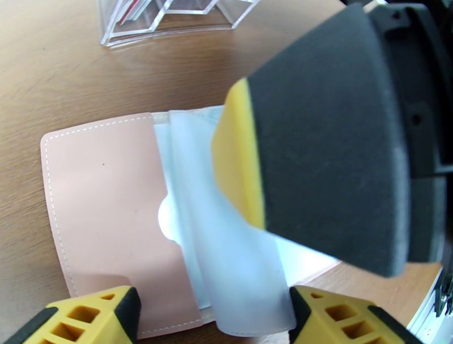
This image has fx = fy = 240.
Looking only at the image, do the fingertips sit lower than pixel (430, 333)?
no
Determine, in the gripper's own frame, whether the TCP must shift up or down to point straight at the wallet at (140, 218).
up
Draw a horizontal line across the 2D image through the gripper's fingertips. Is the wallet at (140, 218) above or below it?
above
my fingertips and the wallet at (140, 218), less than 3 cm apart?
no
